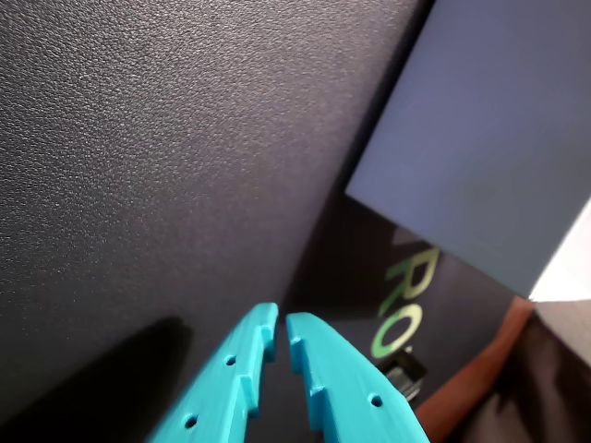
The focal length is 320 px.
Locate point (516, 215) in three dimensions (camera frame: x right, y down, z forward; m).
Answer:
(0.077, -0.008, 0.100)

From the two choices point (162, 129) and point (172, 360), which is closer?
point (162, 129)

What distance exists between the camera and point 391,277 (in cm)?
18.7

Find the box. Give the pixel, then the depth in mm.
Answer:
(489, 138), 106 mm

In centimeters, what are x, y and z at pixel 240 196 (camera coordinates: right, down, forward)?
(-1.0, -1.7, 11.5)

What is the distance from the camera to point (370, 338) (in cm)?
20.4

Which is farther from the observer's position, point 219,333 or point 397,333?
point 397,333

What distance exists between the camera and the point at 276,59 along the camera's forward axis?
0.102 meters

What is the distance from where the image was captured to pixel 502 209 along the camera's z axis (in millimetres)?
102

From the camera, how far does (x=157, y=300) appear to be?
11.5 cm

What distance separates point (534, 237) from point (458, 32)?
3.01 inches

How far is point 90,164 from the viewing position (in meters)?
0.088

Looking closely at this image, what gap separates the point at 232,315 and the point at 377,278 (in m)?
0.089

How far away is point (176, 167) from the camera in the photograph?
0.100 m

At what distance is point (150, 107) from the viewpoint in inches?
3.52

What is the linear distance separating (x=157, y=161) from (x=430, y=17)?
115 millimetres

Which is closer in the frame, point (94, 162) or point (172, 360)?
point (94, 162)
